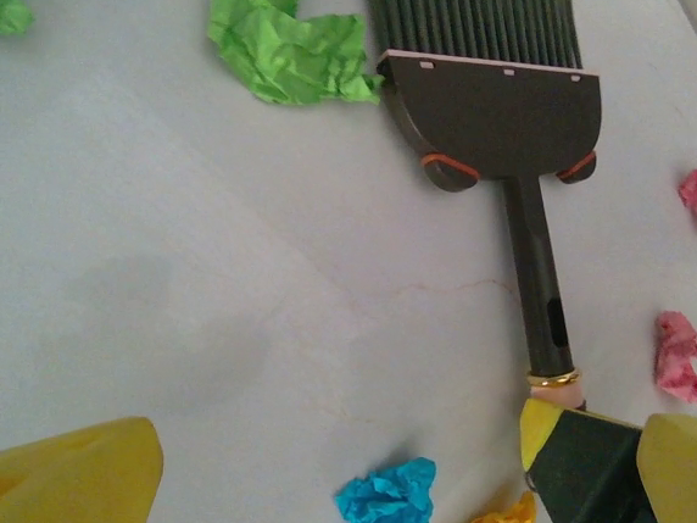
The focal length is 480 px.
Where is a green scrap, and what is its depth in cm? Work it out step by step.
Pixel: (296, 61)
Opposite edges: (208, 37), (363, 37)
Size in pixels = 363 − 208 = 155 px
Real size ≈ 6.8 cm
Depth = focal length × real size / size in pixels = 480 × 6.8 / 155 = 21.1 cm
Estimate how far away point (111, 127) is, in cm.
18.5
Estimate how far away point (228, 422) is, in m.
0.201
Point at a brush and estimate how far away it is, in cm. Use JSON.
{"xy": [491, 96], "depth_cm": 25.4}
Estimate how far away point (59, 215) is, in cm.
17.6
